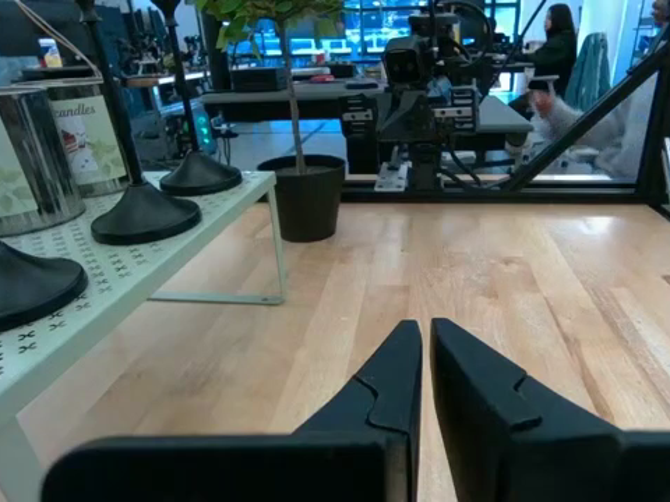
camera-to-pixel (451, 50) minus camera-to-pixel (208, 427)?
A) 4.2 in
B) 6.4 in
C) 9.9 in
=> C
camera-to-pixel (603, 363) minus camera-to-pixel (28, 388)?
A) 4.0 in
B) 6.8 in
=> B
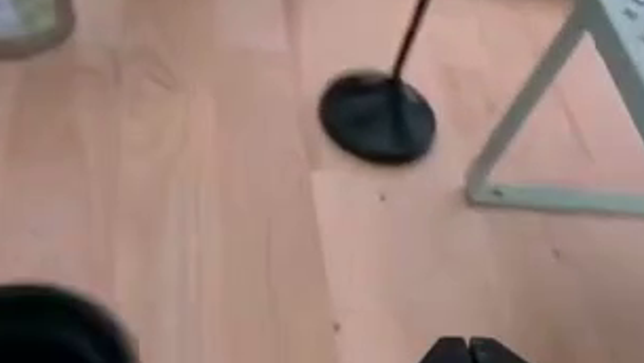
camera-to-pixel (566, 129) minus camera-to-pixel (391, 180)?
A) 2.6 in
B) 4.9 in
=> A
